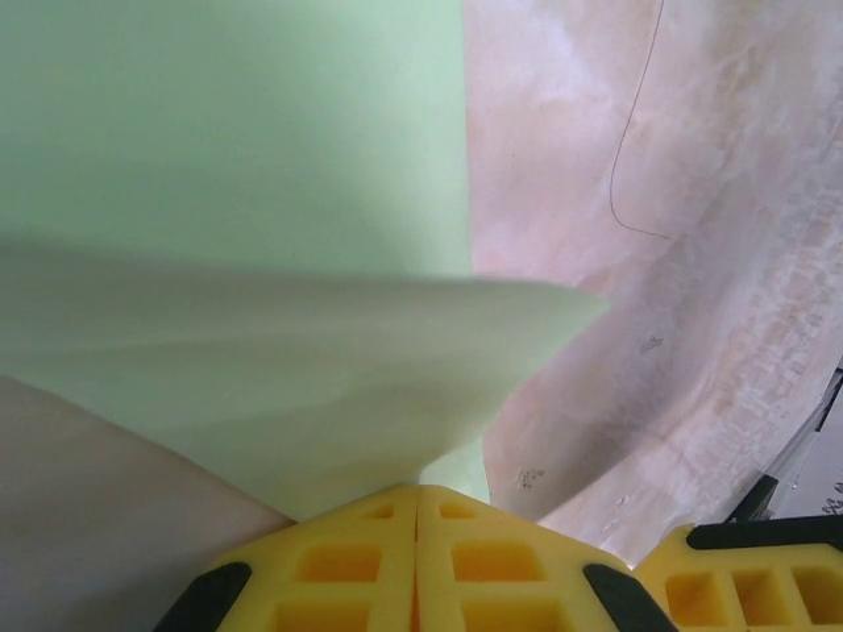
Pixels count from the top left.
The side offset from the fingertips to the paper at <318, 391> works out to 0.5 in left.
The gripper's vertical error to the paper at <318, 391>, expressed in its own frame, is 1.3 in up.
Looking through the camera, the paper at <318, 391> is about 2.8 in away.
